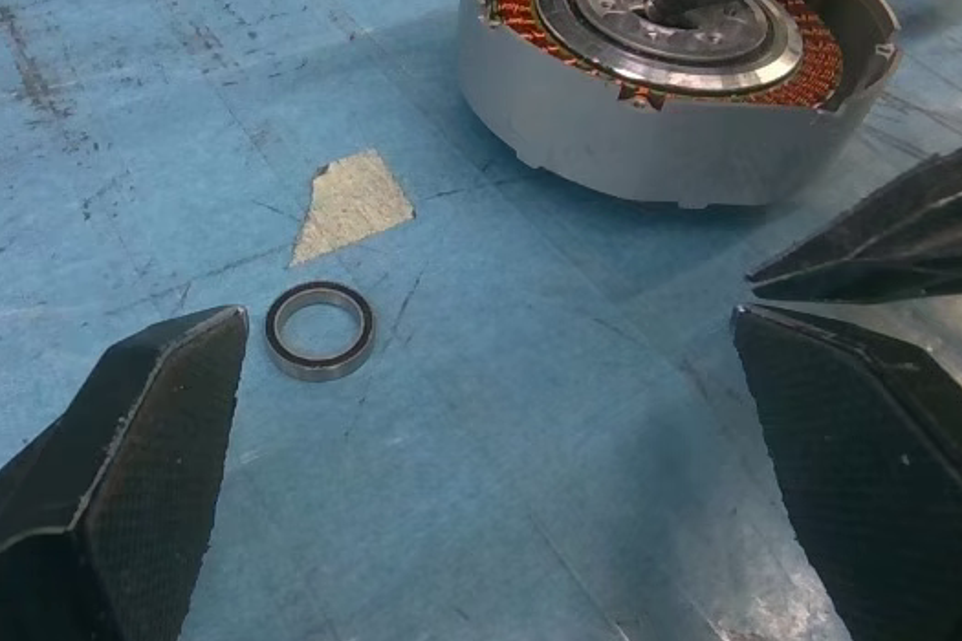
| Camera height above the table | 10.8 centimeters. |
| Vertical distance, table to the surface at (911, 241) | 3.9 centimeters. |
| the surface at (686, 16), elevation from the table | 2.9 centimeters. |
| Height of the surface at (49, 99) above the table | 0.0 centimeters. |
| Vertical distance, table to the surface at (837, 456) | 3.9 centimeters. |
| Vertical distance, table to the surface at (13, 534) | 5.0 centimeters. |
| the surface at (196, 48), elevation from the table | 0.0 centimeters. |
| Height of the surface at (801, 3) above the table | 2.6 centimeters. |
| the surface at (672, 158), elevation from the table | 2.2 centimeters. |
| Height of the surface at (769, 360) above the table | 3.4 centimeters. |
